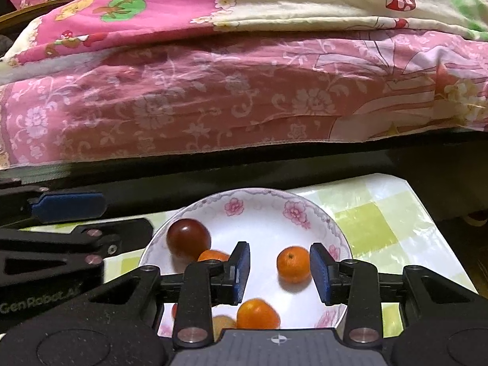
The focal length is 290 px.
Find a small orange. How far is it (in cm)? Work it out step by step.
Location: (293, 261)
Edge pixels: (292, 246), (294, 283)
Size in pixels = √((294 − 292)² + (283 − 246)²) = 37 px
True size ≈ 3.1 cm
Depth = focal length × true size / size in pixels = 290 × 3.1 / 37 = 24.3 cm
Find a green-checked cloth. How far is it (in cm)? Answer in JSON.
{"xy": [389, 230], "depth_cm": 27.7}
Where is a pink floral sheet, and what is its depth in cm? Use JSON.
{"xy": [233, 90], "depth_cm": 27.7}
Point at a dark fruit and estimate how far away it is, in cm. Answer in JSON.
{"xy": [187, 235], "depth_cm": 24.2}
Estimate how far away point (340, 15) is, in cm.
29.6
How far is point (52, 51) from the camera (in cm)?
25.5
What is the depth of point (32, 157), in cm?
27.5
